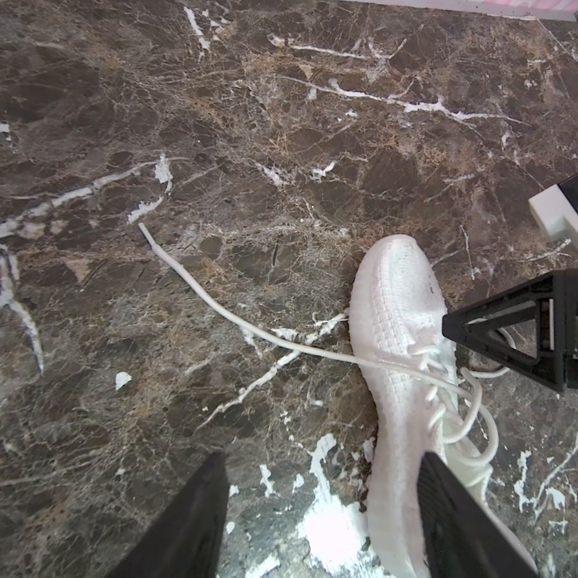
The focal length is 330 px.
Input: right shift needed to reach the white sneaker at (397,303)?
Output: Yes
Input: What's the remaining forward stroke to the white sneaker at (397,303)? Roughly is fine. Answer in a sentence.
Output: The gripper's remaining advance to be level with the white sneaker at (397,303) is 17 cm.
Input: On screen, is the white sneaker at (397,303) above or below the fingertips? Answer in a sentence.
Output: The white sneaker at (397,303) appears above the fingertips in the 2D image.
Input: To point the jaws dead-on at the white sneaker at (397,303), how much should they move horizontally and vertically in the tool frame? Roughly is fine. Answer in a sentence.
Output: The in-plane displacement from the gripper axis to the white sneaker at (397,303) amounts to 7 cm right and 5 cm down.
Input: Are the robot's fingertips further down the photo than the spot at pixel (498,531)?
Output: No.
